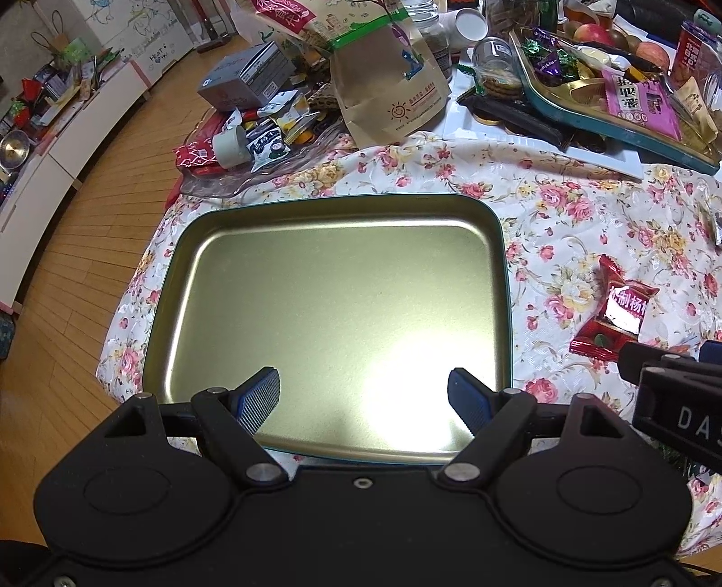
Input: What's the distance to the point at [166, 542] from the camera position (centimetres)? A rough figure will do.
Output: Approx. 4 cm
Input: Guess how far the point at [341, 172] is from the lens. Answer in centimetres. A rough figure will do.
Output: Approx. 32 cm
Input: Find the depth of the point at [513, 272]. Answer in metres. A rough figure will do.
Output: Approx. 0.25 m
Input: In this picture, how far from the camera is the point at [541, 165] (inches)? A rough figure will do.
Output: Approx. 11 in
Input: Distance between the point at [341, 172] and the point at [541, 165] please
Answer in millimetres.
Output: Approx. 201 mm
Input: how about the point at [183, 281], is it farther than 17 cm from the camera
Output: Yes
